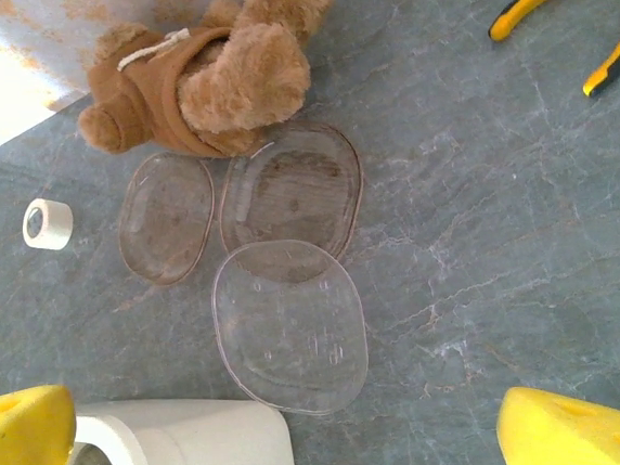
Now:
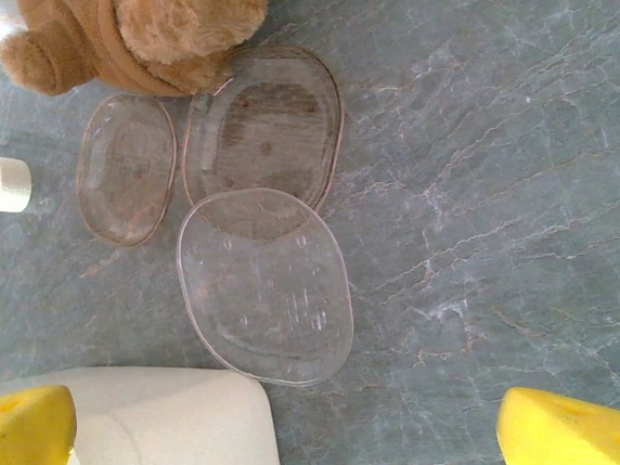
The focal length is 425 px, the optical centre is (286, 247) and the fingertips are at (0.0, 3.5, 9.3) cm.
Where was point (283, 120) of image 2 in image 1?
[310, 182]
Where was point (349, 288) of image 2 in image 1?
[365, 327]
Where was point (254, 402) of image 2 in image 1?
[275, 430]
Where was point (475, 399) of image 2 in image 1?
[474, 428]
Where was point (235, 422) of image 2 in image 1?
[260, 445]
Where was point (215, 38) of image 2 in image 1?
[262, 118]
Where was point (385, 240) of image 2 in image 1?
[396, 287]
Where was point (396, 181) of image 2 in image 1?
[406, 237]
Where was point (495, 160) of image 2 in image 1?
[489, 224]
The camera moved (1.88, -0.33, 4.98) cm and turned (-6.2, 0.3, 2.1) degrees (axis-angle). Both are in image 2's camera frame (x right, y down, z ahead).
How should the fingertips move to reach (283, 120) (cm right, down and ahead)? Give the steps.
Match in image 1: (310, 182)
Lens distortion: small
Corrected for the turn = (310, 182) rotated by (6.2, -0.3, -2.1) degrees = (305, 133)
Shift in x = 305 - 283 = 22 px
Pixels from centre = 305 - 286 = 19 px
Depth = (focal length * move right - pixels from centre * move ahead) / shift = (425 * 1.88 - 19 * 4.98) / 22 = (799 - 94.62) / 22 = 704.38 / 22 = 32.0 cm
Right of the camera = (x - centre x) * depth / focal length = (283 - 286) * 32.0 / 425 = -0.2 cm
Down from the camera = (y - centre y) * depth / focal length = (120 - 247) * 32.0 / 425 = -9.6 cm
Offset = (right, down, depth) - fingertips = (-0.2, -9.6, 32.0) - (0.0, 3.5, 9.3) = (-0.2, -13.1, 22.7) cm
Between the fingers? no
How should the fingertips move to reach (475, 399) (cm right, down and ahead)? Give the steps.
Match in image 1: (474, 428)
Lens distortion: small
Corrected for the turn = (474, 428) rotated by (6.2, -0.3, -2.1) degrees = (470, 369)
Shift in y = 369 - 399 = -30 px
Pixels from centre = 369 - 247 = 122 px
Depth = (focal length * move down - pixels from centre * move ahead) / shift = (425 * (-0.33) - 122 * 4.98) / (-30) = (-140.25 - 607.56) / (-30) = -747.81 / (-30) = 24.9 cm
Right of the camera ~ 11.2 cm
Down from the camera ~ 9.0 cm
Offset = (right, down, depth) - fingertips = (11.2, 9.0, 24.9) - (0.0, 3.5, 9.3) = (11.2, 5.5, 15.6) cm
Between the fingers? no
